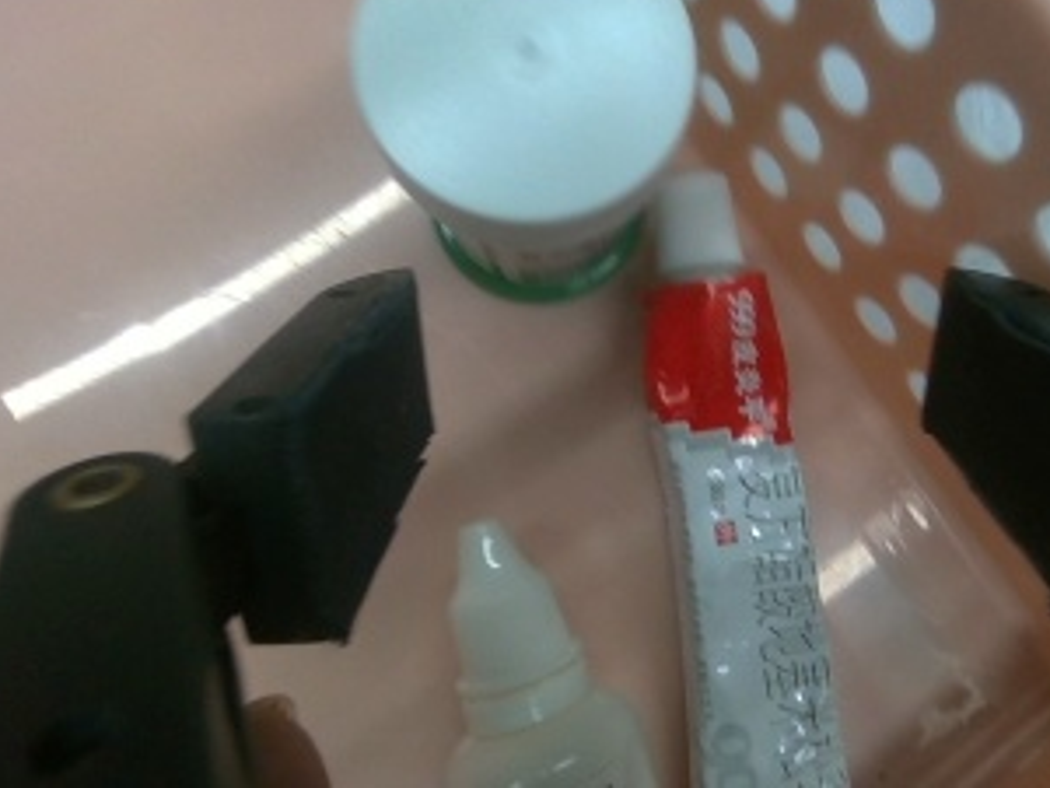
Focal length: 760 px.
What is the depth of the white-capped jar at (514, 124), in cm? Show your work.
Real size: about 3.6 cm
Endpoints: (369, 124), (684, 124)
Apparent size = 684 - 369 = 315 px
Distance from the camera = focal length * real size / apparent size = 760 * 3.6 / 315 = 8.7 cm
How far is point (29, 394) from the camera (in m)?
0.131
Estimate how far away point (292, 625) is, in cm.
7.4
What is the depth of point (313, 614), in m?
0.074
